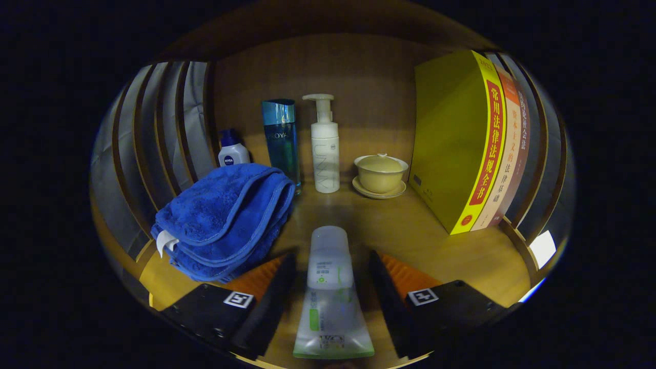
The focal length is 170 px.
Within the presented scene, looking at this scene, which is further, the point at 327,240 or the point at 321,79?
the point at 321,79

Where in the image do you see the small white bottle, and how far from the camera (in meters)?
(233, 152), 0.266 meters

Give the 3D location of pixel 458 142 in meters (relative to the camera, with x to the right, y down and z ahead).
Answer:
(0.148, -0.066, 0.149)

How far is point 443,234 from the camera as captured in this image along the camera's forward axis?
0.176m

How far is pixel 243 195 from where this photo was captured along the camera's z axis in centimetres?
14.3

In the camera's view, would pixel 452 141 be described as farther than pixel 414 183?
No

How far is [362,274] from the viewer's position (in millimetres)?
142

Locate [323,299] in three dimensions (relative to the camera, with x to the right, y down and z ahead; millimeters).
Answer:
(-6, 80, 87)

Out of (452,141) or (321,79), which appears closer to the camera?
(452,141)

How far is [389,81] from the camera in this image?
0.709ft

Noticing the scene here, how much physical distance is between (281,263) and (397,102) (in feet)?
1.017

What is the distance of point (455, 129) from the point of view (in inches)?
5.86

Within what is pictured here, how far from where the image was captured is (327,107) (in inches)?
8.93

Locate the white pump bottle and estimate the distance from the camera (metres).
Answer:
[325,146], 0.249 metres

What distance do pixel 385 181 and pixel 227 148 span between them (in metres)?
0.284

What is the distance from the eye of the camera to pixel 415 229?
19.3 centimetres

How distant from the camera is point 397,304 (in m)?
0.063

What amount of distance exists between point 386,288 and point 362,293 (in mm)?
52

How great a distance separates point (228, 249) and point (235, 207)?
0.044m
